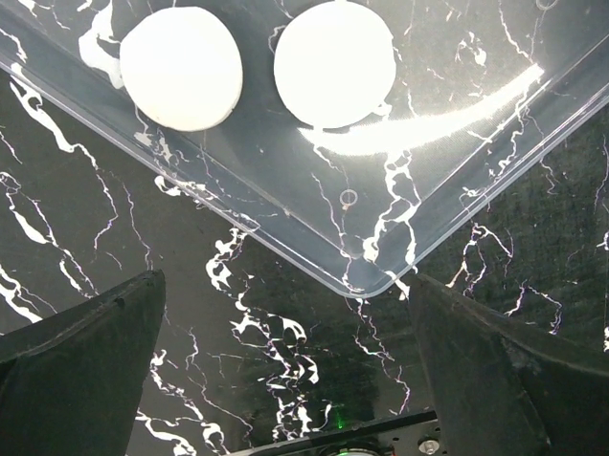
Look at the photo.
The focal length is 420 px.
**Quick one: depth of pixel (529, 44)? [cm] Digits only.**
21.9

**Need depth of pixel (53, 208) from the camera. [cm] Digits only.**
25.7

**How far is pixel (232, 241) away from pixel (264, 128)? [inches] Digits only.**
3.2

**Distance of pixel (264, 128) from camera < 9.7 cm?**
no

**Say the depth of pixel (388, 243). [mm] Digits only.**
280

